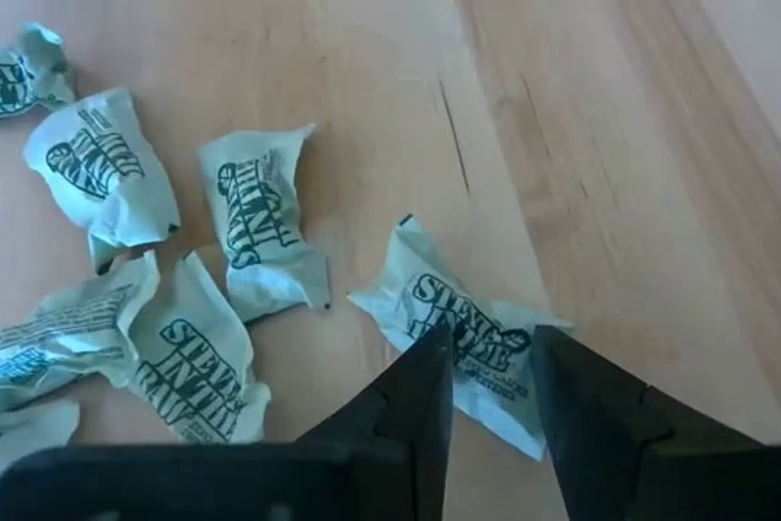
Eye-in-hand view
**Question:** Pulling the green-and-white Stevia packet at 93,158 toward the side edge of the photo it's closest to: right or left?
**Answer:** Left

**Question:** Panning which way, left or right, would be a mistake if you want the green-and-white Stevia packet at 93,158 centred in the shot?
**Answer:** Right

